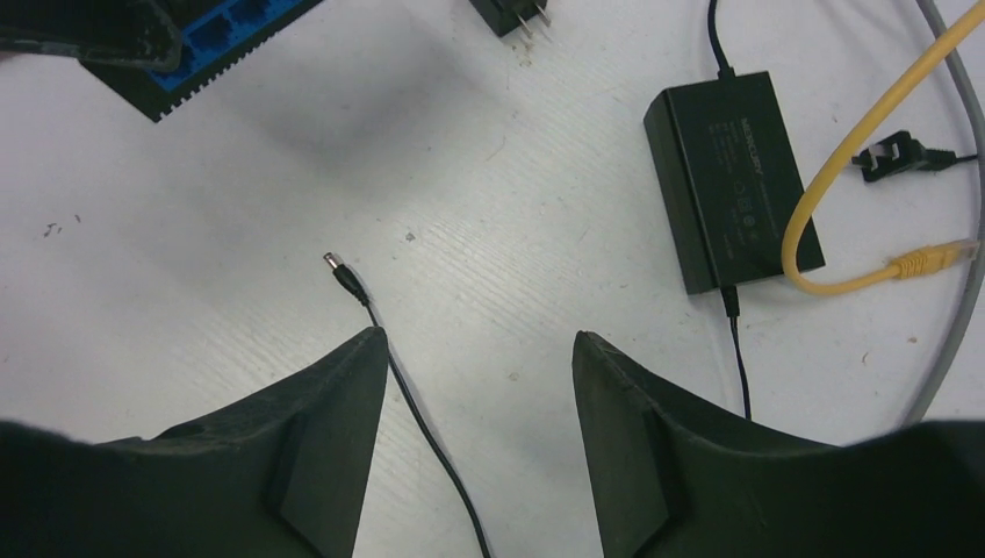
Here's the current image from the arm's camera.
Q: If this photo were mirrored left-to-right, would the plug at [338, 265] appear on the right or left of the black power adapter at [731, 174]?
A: right
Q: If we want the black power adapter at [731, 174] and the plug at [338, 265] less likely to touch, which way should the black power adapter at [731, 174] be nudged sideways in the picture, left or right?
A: right
